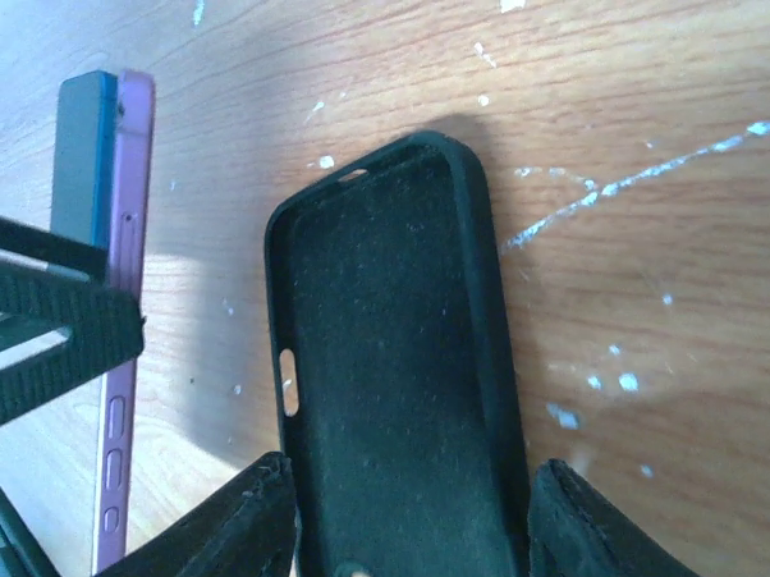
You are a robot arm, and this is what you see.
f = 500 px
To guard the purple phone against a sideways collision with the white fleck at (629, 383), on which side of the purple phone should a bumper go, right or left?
right

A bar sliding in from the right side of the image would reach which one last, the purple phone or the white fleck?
the purple phone

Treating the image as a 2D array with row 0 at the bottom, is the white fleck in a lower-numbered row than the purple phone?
yes

